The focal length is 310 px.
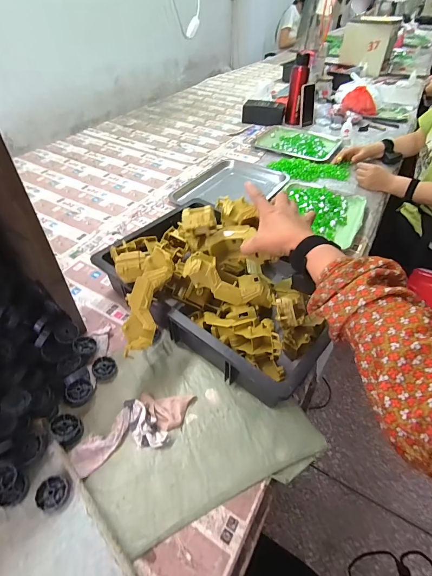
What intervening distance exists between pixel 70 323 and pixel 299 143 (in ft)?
3.40

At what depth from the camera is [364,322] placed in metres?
0.34

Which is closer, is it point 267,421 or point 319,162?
point 267,421

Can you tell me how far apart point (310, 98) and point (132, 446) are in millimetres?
1416

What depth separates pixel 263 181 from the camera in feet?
3.29

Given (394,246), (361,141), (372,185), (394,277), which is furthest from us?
(361,141)

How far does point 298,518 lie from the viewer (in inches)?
38.22

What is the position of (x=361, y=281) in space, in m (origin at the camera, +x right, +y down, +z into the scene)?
(0.163, -0.007, 0.347)

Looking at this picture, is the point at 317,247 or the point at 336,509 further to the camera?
the point at 336,509

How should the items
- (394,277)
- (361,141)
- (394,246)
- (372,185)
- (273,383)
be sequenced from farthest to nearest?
(361,141)
(394,246)
(372,185)
(273,383)
(394,277)

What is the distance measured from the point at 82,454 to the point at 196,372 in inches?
7.93

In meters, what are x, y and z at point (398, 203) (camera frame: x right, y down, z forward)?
(0.612, -0.283, 1.041)

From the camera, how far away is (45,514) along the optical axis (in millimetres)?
391

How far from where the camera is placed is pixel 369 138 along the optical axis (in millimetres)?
1270

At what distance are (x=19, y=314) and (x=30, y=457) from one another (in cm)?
23.6

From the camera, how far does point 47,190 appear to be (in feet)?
3.15

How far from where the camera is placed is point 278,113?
132.5cm

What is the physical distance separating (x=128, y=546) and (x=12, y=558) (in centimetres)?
13.8

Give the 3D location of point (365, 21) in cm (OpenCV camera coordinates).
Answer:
(86.2, -153.2, 178.3)

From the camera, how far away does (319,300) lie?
38.7 cm

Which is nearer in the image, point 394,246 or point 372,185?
point 372,185

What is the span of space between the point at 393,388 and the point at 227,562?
28.6 cm

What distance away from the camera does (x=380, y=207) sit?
889 millimetres
